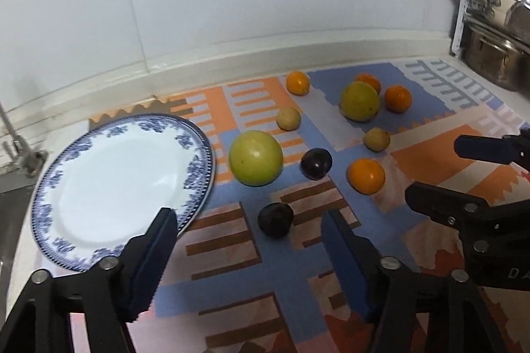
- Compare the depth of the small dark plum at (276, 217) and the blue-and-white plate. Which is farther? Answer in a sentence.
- Of the small dark plum at (276, 217) and the blue-and-white plate, the one farther from the camera is the blue-and-white plate.
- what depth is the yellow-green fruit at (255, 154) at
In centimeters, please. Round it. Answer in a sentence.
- Relative to the camera, the yellow-green fruit at (255, 154) sits at a depth of 22cm.
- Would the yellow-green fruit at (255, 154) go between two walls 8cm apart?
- yes
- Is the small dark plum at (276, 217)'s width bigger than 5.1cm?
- no
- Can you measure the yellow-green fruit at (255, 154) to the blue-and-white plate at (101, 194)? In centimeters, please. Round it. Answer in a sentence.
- The real-world distance between the yellow-green fruit at (255, 154) and the blue-and-white plate at (101, 194) is approximately 17cm.
